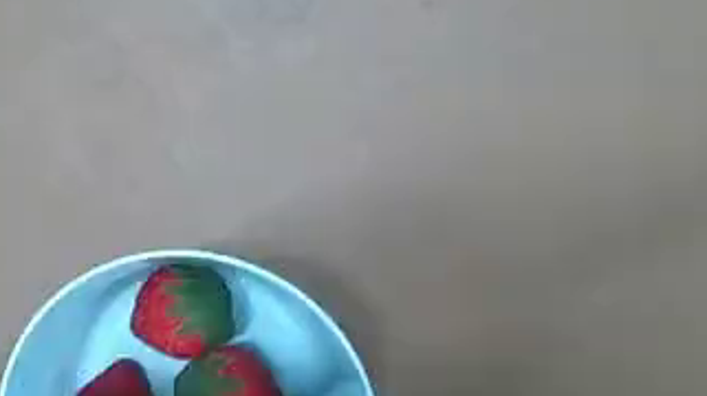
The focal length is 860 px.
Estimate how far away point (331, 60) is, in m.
0.295
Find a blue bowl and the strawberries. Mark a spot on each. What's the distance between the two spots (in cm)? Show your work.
Blue bowl: pixel (31, 381), depth ~ 27.6 cm
Strawberries: pixel (186, 309), depth ~ 26.8 cm
Offset in the image plane ~ 5.6 cm
Depth offset = 27.6 - 26.8 = 0.8 cm
Distance = sqrt(offset in the image plane**2 + depth offset**2) = sqrt(5.6**2 + 0.8**2) = 5.7 cm
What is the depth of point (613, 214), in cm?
29.1
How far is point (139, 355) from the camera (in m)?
0.302
